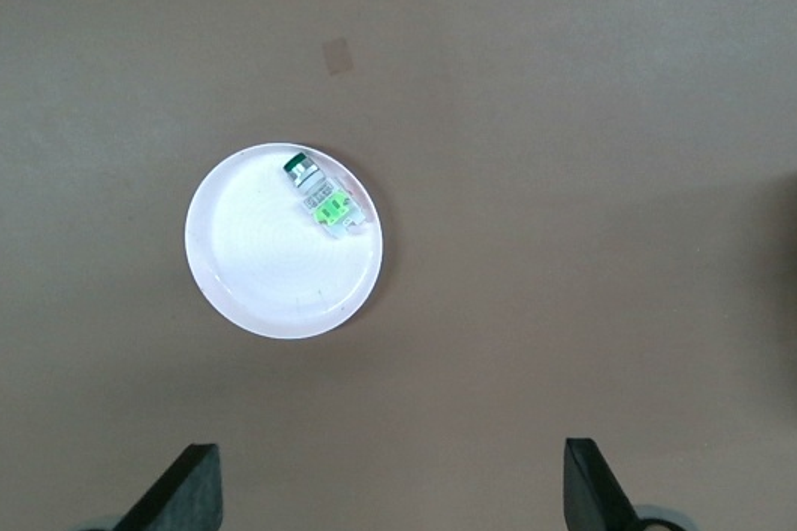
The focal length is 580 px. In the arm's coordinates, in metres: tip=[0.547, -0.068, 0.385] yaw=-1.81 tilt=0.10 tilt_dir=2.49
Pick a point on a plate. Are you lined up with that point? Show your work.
Plate: at (269, 268)
Where the gripper would land: (438, 226)
Offset right in the image ≈ -0.162 m
Offset up in the image ≈ -0.038 m
Image right, in the arm's axes = (cos(yaw), sin(yaw)) = (cos(-1.81), sin(-1.81)) = (-0.237, -0.972)
Image up, in the arm's axes = (-sin(yaw), cos(yaw)) = (0.972, -0.237)
Move = offset right * image right + offset up * image up = -0.162 * (-0.237, -0.972) + (-0.038) * (0.972, -0.237) = (0.001, 0.166) m
New position = tip + move = (0.547, -0.068) + (0.001, 0.166) = (0.548, 0.098) m
Distance to move = sqrt(0.001^2 + 0.166^2) = 0.166 m
Lined up (within 0.02 m)? 0.166 >= 0.02, so no
